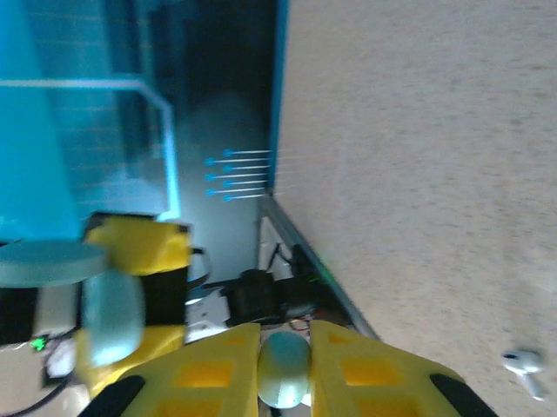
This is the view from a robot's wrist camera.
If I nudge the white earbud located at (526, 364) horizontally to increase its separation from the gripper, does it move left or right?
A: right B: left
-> A
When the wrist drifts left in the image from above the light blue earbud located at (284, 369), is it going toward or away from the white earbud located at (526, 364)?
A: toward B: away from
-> B
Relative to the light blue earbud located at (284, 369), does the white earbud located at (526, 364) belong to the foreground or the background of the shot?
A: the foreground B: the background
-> B
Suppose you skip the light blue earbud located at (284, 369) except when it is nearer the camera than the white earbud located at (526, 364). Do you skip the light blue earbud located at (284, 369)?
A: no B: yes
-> A
